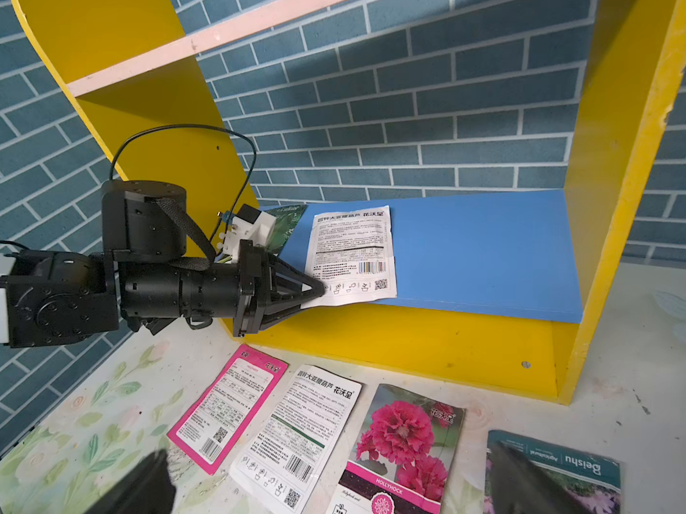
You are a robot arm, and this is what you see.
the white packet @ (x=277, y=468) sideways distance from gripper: Left: 2.3 inches
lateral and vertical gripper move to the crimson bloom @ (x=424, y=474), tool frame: Right: 4.4 inches, then down: 10.2 inches
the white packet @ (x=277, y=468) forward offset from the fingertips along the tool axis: 8.0 inches
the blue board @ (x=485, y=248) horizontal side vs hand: Right
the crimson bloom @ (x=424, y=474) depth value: 14.2 inches
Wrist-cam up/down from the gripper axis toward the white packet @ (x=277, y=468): Down
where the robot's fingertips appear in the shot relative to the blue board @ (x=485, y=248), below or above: Below
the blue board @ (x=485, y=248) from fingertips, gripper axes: Right: 7.5 inches, then down: 2.2 inches, then forward: 11.6 inches
